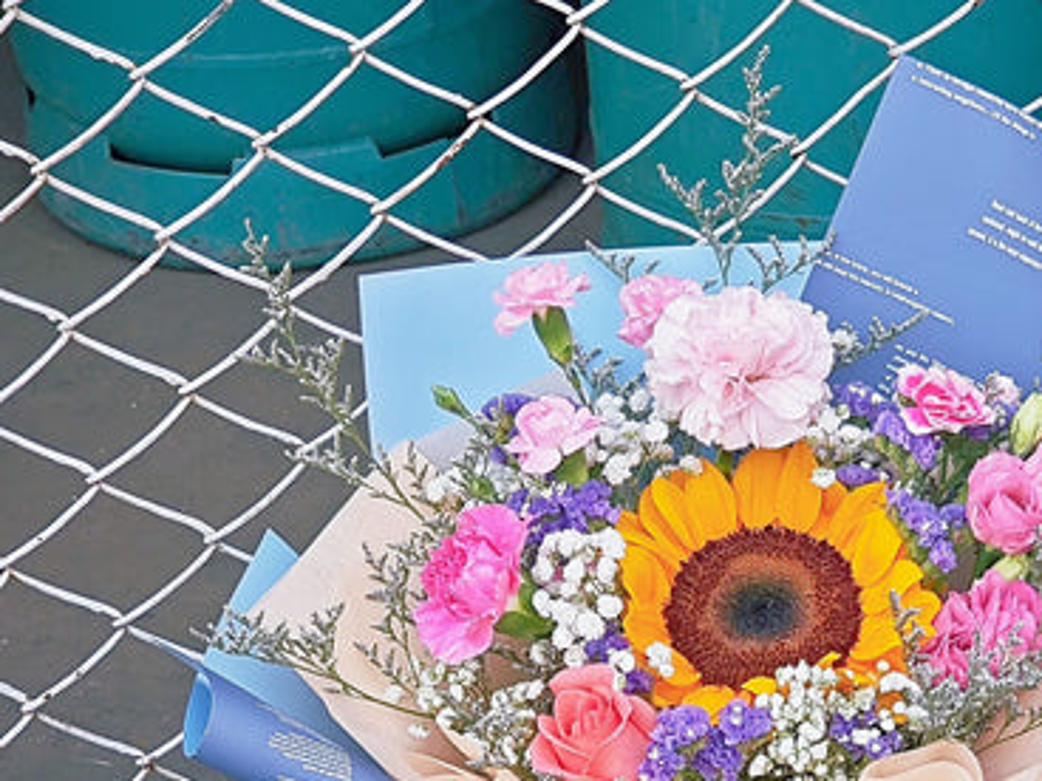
The distance between the lens and the ruffled pink carnation at column 740, row 366 is 126 cm.
The camera is separated from the surface at column 935, row 97 by 134 cm.
A string stretched from the ruffled pink carnation at column 740, row 366 to the surface at column 910, row 456 would measure 9 cm.
The estimated depth of the surface at column 910, row 456 from the camera is 132 cm.
The surface at column 986, row 137 appears at a camera distance of 134 cm.
